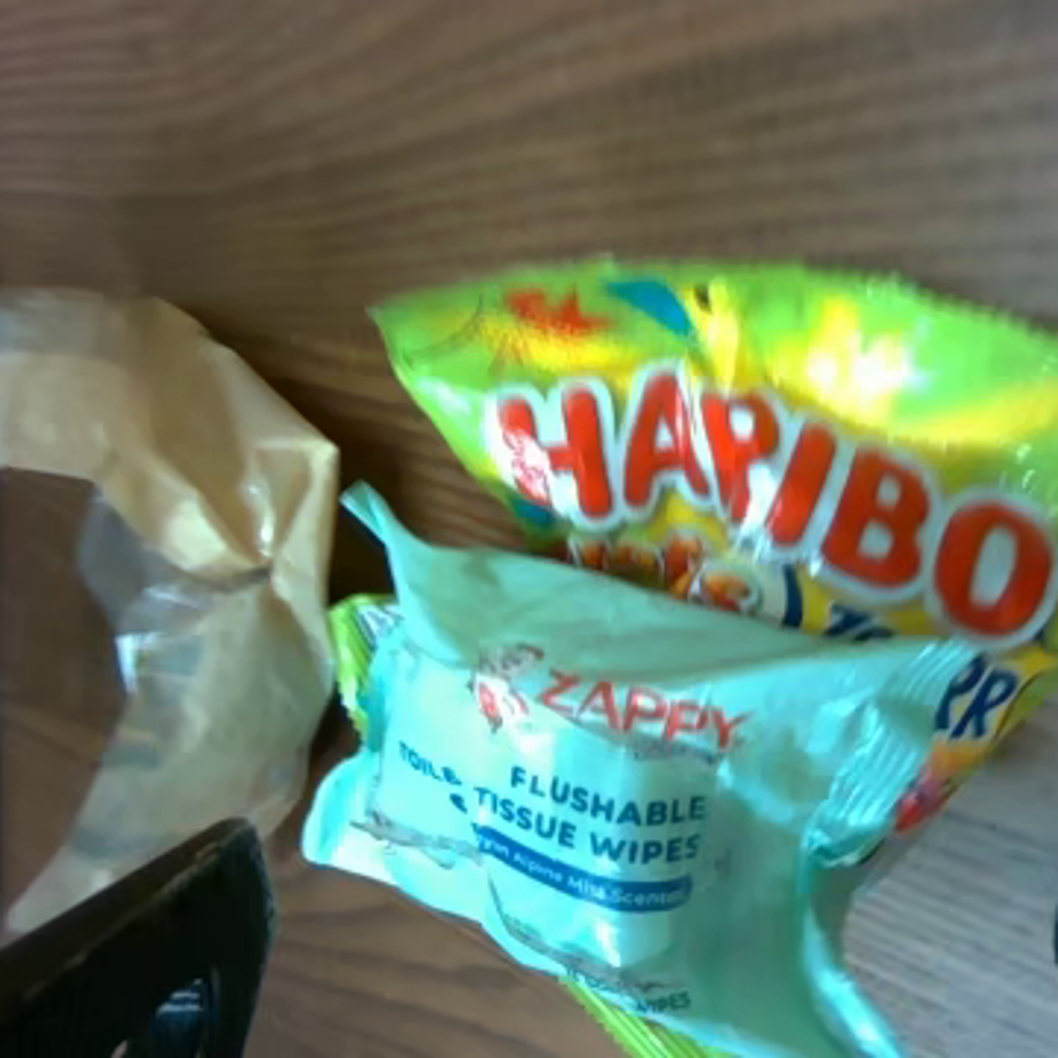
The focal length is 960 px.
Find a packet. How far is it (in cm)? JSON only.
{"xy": [624, 780], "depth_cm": 13.8}
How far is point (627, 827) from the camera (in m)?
0.138
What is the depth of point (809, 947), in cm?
14.8
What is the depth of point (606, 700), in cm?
14.3
